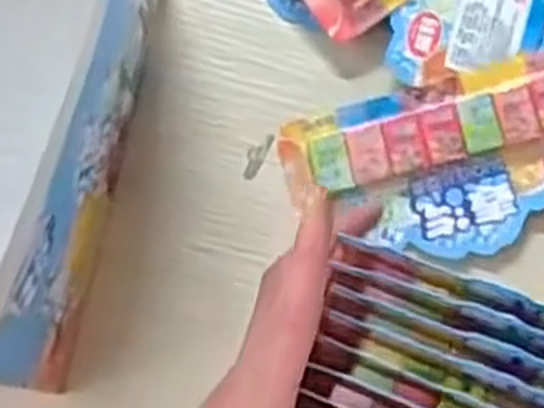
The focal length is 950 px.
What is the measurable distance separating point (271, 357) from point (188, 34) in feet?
0.584

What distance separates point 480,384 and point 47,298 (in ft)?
0.540

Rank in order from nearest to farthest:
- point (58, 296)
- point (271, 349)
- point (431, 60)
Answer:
point (271, 349) < point (58, 296) < point (431, 60)

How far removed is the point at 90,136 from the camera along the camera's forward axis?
37.6 cm

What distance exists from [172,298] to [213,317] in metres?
0.020

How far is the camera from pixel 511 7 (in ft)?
1.372

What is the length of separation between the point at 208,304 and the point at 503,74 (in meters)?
0.165

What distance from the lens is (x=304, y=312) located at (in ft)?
1.095

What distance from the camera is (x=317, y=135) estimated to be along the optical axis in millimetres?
423

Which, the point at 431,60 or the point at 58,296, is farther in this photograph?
the point at 431,60

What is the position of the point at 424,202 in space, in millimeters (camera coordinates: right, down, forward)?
(67, -1, 411)

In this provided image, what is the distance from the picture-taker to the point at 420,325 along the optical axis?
0.363 metres

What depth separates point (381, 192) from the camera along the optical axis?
1.360ft

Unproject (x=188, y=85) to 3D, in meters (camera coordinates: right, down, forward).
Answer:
(-0.038, -0.055, 0.445)

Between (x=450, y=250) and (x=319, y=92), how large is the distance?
10.1 cm

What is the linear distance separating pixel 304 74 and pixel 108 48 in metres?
0.110

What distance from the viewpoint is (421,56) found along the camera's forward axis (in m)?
0.420

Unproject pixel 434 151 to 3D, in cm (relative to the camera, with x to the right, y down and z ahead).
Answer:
(7.0, -2.3, 40.5)

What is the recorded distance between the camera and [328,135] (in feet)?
1.375

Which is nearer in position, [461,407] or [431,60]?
[461,407]

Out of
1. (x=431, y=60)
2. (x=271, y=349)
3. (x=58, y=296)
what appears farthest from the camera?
(x=431, y=60)

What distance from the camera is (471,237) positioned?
15.86 inches
